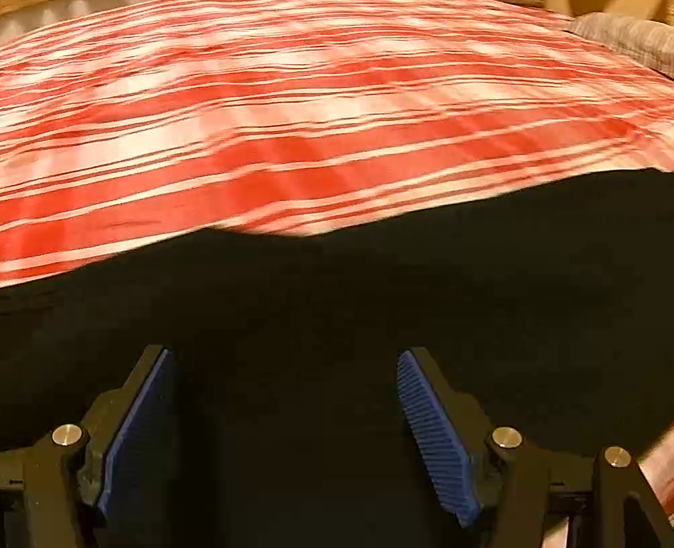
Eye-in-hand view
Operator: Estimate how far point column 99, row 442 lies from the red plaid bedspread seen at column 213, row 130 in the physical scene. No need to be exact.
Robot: My estimate is 27cm.
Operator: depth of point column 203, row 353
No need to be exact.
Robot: It's roughly 13cm from the lens.
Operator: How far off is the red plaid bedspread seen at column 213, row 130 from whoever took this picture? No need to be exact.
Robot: I'd estimate 29cm.
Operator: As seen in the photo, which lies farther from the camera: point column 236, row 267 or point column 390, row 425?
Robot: Probably point column 236, row 267.
